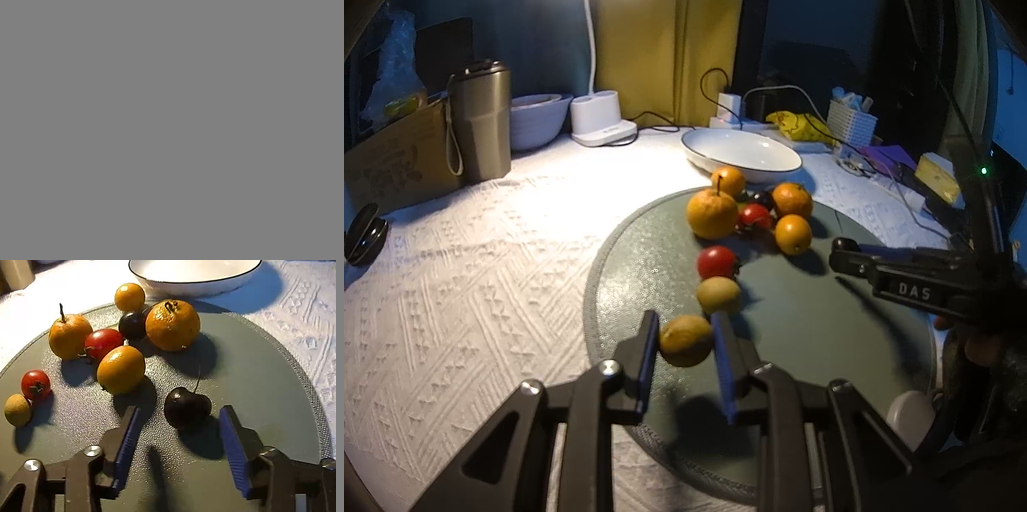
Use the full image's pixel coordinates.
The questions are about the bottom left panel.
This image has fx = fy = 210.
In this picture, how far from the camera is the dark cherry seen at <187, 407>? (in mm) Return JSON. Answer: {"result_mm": 120}
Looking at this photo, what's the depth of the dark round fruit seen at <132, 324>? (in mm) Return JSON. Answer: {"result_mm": 178}
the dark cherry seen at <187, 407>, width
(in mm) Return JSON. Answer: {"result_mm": 27}
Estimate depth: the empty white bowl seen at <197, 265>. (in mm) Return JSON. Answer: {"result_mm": 287}
